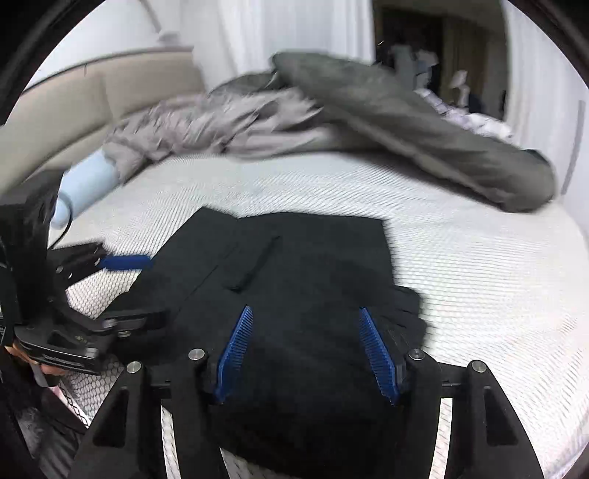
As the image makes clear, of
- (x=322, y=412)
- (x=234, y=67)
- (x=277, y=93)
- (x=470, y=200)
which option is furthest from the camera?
(x=234, y=67)

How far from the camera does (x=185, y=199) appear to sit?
0.44 m

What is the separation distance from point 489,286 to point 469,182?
0.34 metres

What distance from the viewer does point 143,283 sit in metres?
0.23

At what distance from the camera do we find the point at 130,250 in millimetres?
316

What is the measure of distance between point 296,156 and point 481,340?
60.6 centimetres

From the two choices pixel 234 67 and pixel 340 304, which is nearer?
pixel 340 304

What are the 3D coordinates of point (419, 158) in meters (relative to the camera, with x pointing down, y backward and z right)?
(-0.234, -0.474, 0.295)

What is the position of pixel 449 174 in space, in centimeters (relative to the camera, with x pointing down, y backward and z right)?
(-19.2, -44.8, 36.6)

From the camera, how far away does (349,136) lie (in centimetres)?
61.3

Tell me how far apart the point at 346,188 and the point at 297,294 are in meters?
0.29

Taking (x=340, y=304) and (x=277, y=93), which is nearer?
(x=340, y=304)

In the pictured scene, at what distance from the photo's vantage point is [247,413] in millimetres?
128

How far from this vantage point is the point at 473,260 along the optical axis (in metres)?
0.26

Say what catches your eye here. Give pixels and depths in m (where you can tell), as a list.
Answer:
- beige headboard [92, 96]
- pants [295, 295]: 0.221 m
- pale blue bolster [85, 181]
- ribbed band [405, 313]

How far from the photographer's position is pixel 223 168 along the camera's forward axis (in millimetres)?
565

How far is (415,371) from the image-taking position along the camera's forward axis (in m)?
0.06

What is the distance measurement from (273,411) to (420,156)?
583 millimetres
